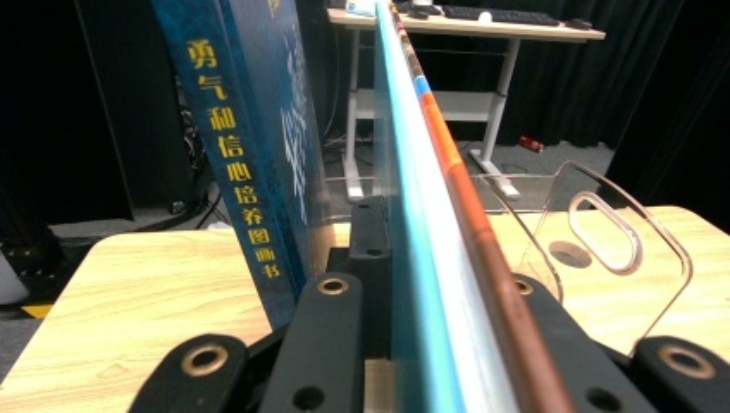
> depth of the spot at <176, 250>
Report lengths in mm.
412 millimeters
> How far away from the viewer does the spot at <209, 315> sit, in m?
0.343 meters
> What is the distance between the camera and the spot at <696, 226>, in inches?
20.5 inches
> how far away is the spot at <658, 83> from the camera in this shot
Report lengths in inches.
46.9 inches
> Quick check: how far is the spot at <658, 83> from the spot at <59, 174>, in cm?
187.7 centimeters
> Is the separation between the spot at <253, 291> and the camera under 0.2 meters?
nope
